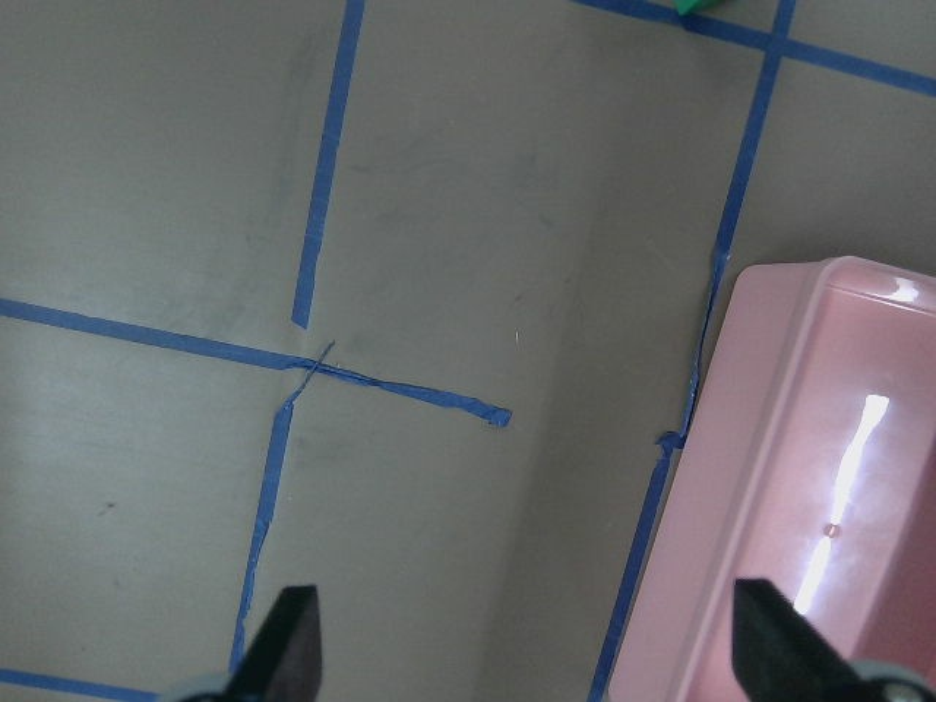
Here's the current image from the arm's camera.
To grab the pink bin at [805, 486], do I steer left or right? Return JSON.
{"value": "right"}
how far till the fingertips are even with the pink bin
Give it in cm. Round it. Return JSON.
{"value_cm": 27}
